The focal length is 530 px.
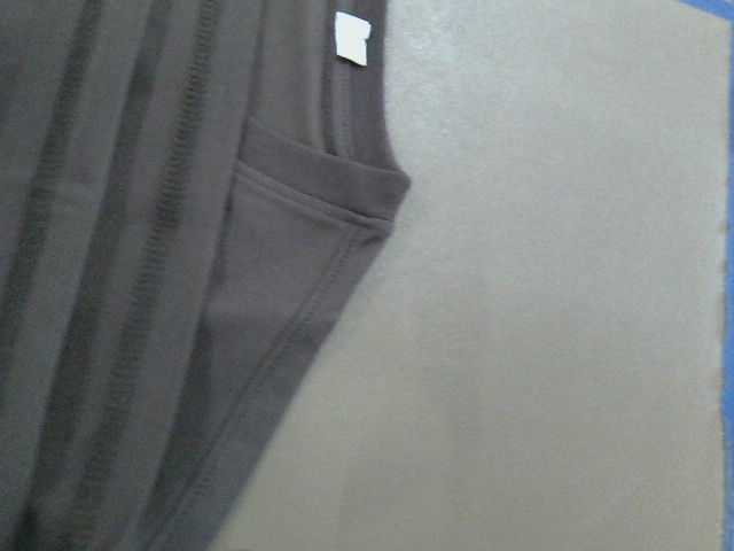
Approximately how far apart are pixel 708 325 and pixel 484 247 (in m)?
0.11

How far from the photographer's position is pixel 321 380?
0.18 meters

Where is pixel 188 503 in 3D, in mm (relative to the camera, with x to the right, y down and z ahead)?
(-55, 70, 162)

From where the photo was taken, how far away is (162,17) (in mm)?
183

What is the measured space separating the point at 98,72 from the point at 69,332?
8.5cm

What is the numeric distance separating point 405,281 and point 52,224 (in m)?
0.12

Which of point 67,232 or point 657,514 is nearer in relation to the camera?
point 67,232

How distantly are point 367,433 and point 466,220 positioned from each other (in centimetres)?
8.7

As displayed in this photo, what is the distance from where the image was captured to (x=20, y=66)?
6.64 inches

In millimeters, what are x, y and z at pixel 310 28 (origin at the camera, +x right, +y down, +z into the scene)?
(-22, -92, 198)

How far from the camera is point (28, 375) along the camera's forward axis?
156 millimetres

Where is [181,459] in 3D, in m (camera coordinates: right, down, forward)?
(-0.058, 0.057, 0.164)

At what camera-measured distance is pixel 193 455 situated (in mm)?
165

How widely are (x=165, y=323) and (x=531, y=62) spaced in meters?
0.18

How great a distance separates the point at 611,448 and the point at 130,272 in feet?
0.61

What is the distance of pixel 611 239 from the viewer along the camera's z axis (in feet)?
0.72

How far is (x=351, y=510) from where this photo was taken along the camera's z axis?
17.5 cm

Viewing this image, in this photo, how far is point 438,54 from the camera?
0.701 ft

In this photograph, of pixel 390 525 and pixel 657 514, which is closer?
pixel 390 525

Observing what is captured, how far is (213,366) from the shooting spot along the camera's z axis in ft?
0.56

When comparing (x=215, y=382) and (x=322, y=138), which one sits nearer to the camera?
(x=215, y=382)
